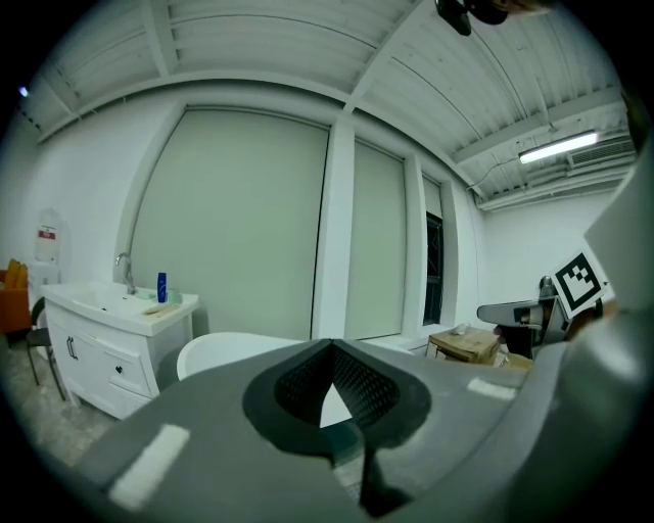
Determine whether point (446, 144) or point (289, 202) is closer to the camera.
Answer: point (289, 202)
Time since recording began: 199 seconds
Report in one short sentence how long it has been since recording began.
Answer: It has been 199 seconds since recording began.
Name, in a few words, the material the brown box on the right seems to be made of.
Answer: It looks like cardboard.
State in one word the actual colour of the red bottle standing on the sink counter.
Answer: Blue
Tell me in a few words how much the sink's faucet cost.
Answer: Can't tell from the photo.
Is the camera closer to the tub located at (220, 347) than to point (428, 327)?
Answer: Yes.
